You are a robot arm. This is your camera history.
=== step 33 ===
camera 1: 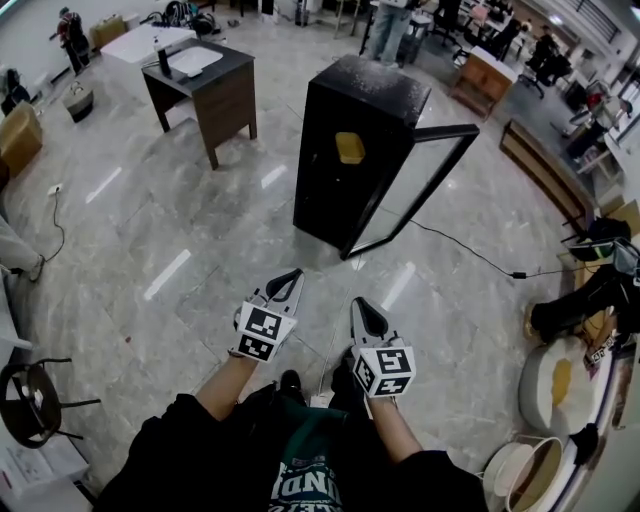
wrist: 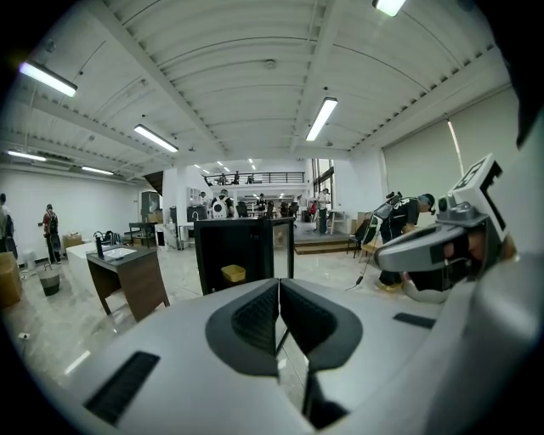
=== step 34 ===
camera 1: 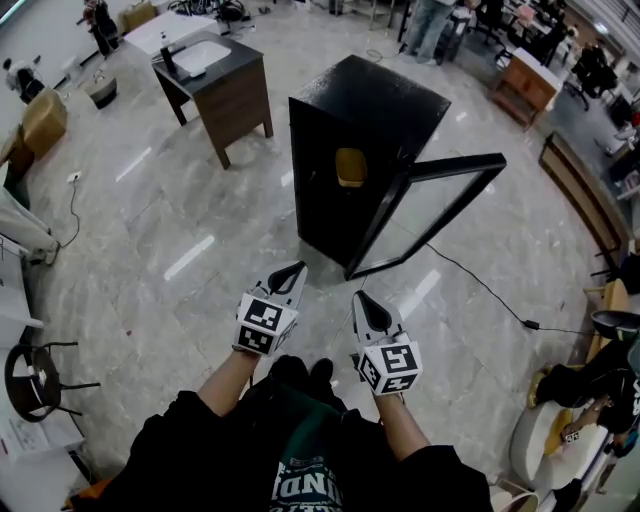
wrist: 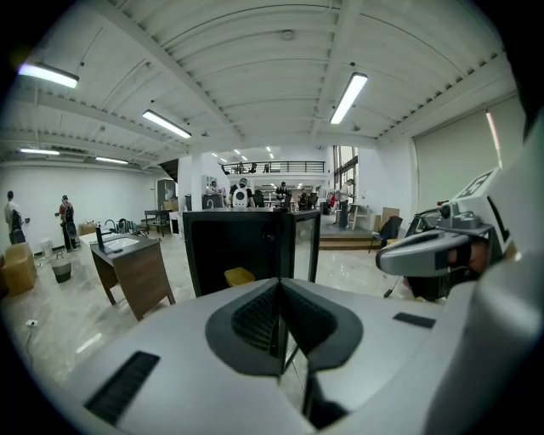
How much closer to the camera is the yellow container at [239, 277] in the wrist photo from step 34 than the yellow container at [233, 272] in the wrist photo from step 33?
0.16m
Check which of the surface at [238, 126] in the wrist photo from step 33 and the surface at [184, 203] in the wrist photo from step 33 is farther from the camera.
the surface at [184, 203] in the wrist photo from step 33
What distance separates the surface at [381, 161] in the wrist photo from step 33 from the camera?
2.41m
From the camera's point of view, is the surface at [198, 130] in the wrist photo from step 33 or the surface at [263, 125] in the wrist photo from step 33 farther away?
the surface at [263, 125] in the wrist photo from step 33
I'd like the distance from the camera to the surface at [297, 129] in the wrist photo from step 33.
2.46m
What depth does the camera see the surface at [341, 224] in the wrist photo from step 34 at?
3.85m
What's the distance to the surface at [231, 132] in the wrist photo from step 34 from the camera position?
2.69m
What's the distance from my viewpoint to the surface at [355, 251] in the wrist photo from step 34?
2.55m
